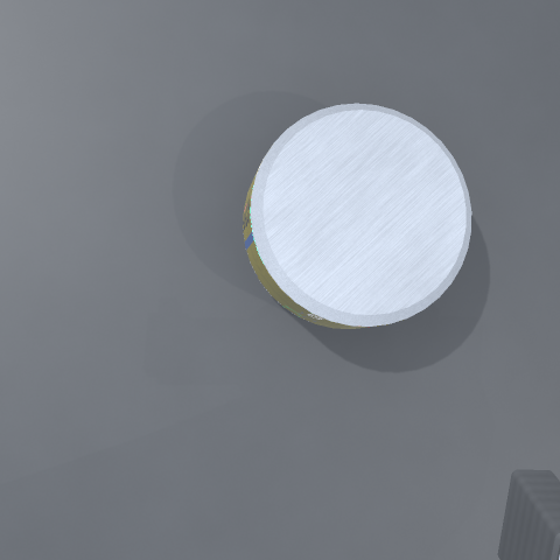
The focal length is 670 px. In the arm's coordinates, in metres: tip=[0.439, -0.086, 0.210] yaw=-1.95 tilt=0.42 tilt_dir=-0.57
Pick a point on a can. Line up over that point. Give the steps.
Can: pixel (357, 217)
Going straight down, the gripper lands at: (187, 411)
Error right in the picture: about 0.059 m
Error up in the picture: about 0.074 m
Picture right, in the arm's axes = (cos(yaw), sin(yaw)) = (cos(-1.95), sin(-1.95)) = (-0.370, -0.929)
Picture up, in the arm's axes = (-sin(yaw), cos(yaw)) = (0.929, -0.370)
Move = error right * picture right + error up * picture up = 0.059 * (-0.370, -0.929) + 0.074 * (0.929, -0.370) = (0.047, -0.082) m
Target = tip + move = (0.439, -0.086) + (0.047, -0.082) = (0.486, -0.168) m
Distance to move = sqrt(0.047^2 + (-0.082)^2) = 0.095 m
Lined up to begin with (within 0.02 m)? 0.095 >= 0.02, so no
